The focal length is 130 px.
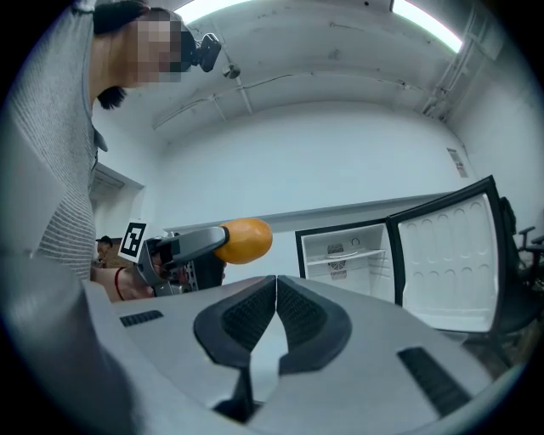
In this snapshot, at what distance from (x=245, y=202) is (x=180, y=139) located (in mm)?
1997

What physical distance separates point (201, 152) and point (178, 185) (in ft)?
1.92

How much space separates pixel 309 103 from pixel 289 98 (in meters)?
0.31

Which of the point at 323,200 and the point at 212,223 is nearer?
the point at 323,200

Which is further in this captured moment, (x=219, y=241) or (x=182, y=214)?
(x=182, y=214)

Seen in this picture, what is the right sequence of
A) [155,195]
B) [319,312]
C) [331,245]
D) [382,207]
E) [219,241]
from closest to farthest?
[319,312] < [219,241] < [331,245] < [382,207] < [155,195]

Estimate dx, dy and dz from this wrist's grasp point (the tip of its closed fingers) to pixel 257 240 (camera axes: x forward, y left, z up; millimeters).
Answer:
(59, 13, 20)

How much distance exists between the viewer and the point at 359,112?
1.34 meters

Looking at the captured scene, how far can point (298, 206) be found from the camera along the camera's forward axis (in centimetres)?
119.8

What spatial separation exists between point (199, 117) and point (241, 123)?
0.77 meters

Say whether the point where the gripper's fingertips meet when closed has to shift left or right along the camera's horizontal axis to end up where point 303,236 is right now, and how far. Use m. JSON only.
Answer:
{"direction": "right", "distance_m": 0.130}

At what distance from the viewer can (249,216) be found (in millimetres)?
1264

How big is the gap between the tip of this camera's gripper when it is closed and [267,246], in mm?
68

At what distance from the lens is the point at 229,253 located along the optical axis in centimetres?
16.1

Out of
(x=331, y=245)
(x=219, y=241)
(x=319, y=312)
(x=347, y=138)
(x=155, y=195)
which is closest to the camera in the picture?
(x=319, y=312)

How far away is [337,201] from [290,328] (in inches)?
48.47

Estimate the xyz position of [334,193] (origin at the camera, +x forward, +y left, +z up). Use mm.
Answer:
(1160, -591, 205)

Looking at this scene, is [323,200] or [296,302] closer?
[296,302]

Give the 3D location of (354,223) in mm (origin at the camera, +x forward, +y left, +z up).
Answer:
(474, -331, -38)

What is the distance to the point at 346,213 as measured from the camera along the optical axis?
3.852 ft

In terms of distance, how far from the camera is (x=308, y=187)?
48.12 inches

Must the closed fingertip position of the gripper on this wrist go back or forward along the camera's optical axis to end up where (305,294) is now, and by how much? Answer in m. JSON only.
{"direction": "back", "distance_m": 0.032}

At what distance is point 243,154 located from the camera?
4.837 feet

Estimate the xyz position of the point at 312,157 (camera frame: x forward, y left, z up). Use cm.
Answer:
(129.2, -42.5, 61.7)

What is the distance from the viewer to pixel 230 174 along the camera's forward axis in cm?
143.5

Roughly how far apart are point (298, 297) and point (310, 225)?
1198 millimetres

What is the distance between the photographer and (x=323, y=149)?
1.29m
